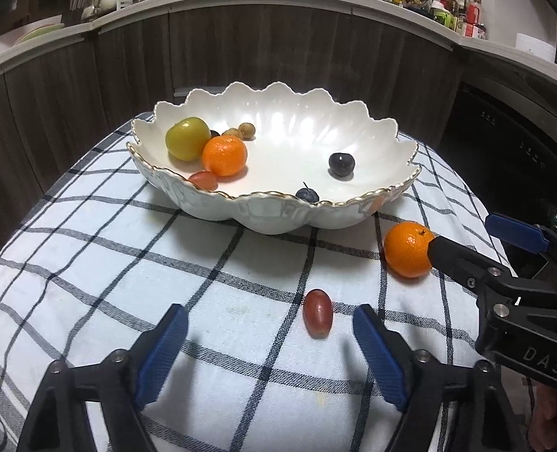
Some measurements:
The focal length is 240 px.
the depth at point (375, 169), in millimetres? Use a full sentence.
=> The distance between the lens and point (375, 169) is 241 mm.
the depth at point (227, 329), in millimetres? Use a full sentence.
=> The distance between the lens and point (227, 329) is 135 mm.
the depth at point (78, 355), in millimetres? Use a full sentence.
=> The distance between the lens and point (78, 355) is 100 mm.
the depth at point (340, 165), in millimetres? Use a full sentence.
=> The distance between the lens and point (340, 165) is 243 mm.
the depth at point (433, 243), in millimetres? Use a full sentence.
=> The distance between the lens and point (433, 243) is 116 mm.
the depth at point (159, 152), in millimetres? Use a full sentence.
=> The distance between the lens and point (159, 152) is 218 mm.
